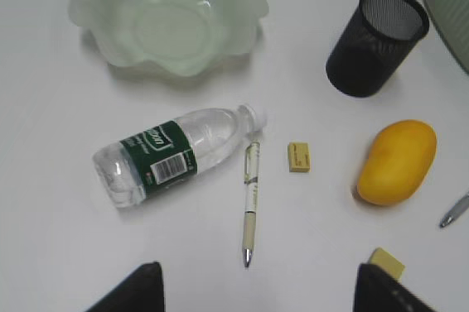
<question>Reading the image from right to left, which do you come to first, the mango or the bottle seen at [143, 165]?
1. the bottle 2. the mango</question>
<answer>2</answer>
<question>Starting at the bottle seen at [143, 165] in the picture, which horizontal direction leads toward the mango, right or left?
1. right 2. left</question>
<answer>1</answer>
